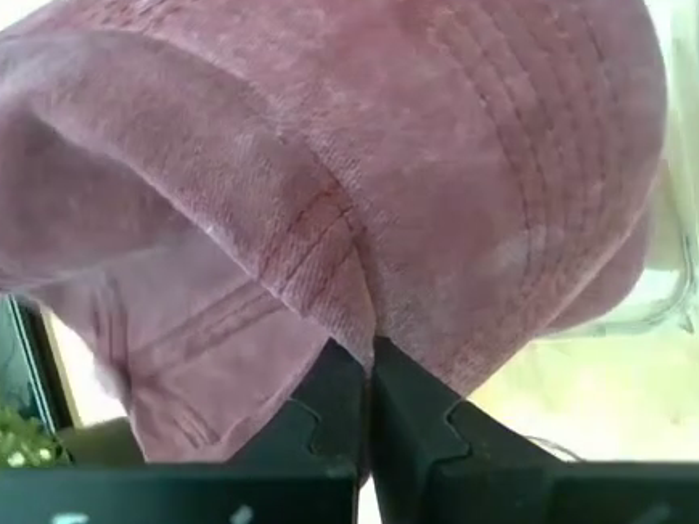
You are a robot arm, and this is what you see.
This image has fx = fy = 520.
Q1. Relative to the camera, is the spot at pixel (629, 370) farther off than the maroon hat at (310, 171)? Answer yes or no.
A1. Yes.

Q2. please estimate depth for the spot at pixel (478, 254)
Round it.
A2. 12 centimetres.

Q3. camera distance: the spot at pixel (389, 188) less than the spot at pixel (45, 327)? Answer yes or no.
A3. Yes.

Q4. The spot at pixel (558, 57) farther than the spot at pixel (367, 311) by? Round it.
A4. 2 centimetres.

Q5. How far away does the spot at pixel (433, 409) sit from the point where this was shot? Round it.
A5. 7 centimetres.

